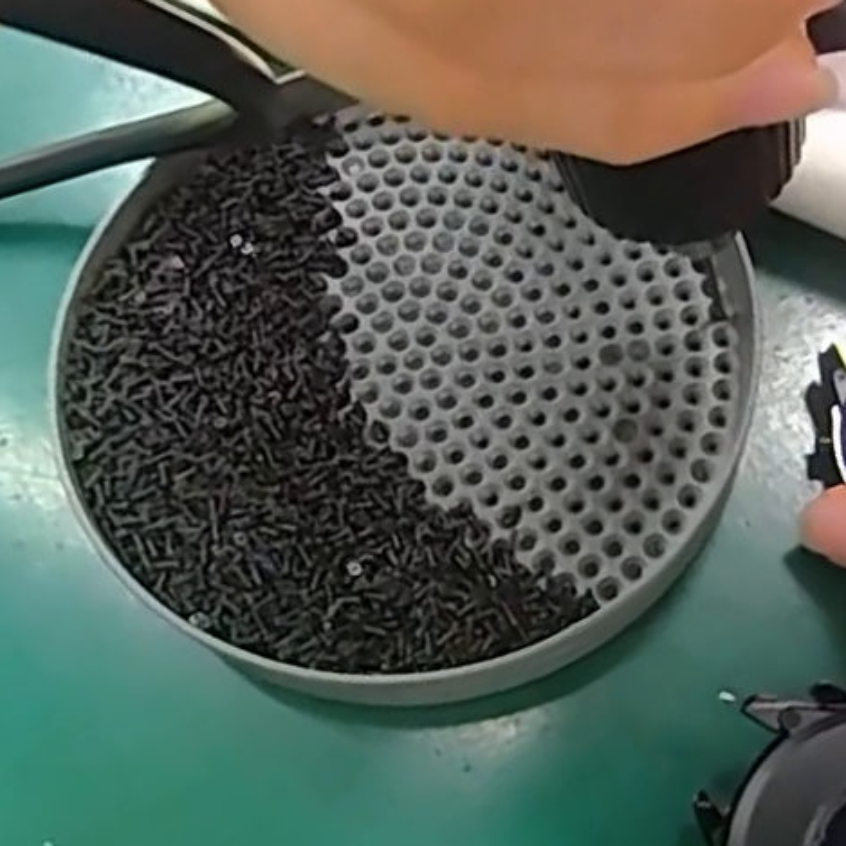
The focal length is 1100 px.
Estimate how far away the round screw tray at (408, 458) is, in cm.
18.5
